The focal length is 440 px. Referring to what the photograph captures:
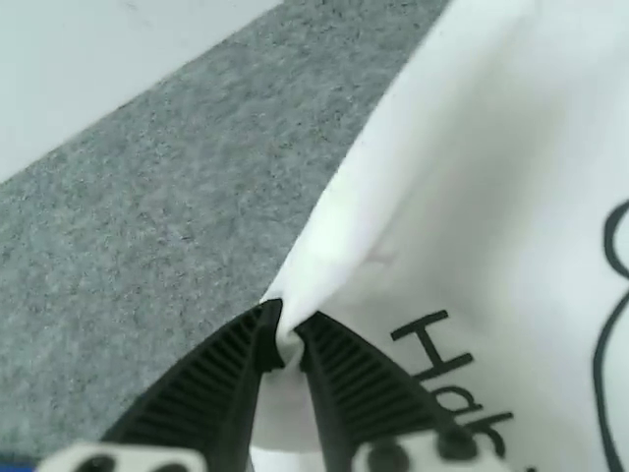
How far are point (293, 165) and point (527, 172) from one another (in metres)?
0.10

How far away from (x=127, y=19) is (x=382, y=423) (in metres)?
0.23

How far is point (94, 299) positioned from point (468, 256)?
161 millimetres

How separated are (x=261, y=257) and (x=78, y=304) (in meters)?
0.09

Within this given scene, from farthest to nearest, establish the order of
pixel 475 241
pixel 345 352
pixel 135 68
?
pixel 135 68, pixel 475 241, pixel 345 352

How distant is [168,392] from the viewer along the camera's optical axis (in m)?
0.09

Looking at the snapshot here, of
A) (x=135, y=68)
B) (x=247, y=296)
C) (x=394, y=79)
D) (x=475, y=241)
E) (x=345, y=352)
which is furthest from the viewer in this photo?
(x=135, y=68)

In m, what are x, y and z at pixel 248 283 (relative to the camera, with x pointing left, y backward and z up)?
(0.026, -0.181, -0.019)

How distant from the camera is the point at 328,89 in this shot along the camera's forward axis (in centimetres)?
21.1

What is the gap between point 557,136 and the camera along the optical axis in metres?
0.14

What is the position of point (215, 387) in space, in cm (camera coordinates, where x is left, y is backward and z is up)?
(2.1, -9.5, -3.2)

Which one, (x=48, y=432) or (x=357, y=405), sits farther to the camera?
(x=48, y=432)

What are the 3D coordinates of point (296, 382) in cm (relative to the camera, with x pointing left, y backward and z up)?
(0.5, -12.5, -4.1)

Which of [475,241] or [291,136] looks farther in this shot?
[291,136]

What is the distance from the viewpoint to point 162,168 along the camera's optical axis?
223 mm

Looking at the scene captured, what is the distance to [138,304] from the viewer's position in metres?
0.19

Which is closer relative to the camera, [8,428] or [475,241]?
[475,241]

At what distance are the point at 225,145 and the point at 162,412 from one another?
15.2 cm

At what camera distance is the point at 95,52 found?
22.8 centimetres

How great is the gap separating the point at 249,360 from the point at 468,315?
0.07 metres

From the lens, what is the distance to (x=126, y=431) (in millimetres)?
81

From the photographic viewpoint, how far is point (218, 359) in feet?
0.34

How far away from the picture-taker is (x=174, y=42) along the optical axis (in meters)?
0.24
